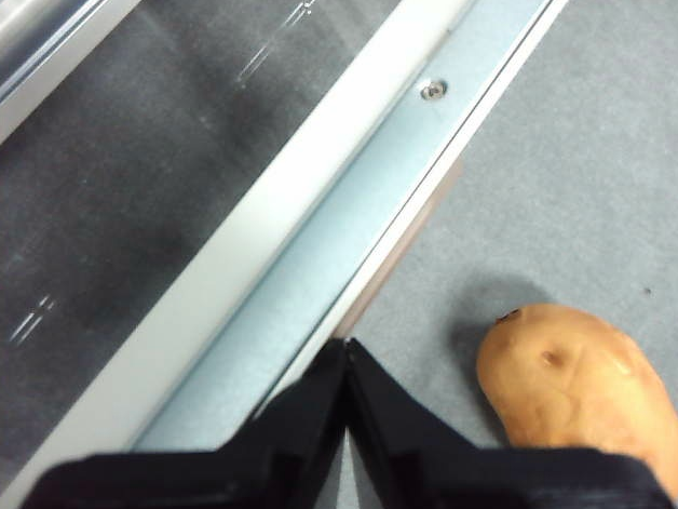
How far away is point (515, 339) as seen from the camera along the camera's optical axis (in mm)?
202

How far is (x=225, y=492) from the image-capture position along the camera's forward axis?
52 millimetres

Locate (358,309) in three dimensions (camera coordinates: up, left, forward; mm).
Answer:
(-13, -5, 116)

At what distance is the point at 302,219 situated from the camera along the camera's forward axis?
108mm

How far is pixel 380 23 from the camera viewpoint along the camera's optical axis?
0.803 ft

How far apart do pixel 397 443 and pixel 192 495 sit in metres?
0.037

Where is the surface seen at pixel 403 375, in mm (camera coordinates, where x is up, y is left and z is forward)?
(-55, -29, 222)

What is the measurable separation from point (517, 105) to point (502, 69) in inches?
5.97

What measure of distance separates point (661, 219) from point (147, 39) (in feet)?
0.877

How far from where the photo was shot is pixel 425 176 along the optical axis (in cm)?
10.8

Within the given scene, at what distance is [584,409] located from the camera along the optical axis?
180 millimetres

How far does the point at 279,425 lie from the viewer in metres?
0.086

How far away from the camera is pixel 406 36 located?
114 millimetres

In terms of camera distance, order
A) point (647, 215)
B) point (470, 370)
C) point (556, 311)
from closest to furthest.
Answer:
point (556, 311)
point (470, 370)
point (647, 215)

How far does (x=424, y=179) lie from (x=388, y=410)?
50mm

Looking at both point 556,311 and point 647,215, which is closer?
point 556,311

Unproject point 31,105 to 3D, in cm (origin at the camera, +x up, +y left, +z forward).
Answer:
(5.1, 10.6, 17.1)

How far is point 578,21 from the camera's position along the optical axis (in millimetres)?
263

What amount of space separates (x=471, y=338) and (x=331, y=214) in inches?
5.73

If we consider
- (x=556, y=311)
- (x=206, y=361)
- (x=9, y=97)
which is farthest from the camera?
(x=556, y=311)

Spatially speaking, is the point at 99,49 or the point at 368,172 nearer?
the point at 368,172

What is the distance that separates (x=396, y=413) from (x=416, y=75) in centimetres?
7.4

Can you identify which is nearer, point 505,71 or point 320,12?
point 505,71
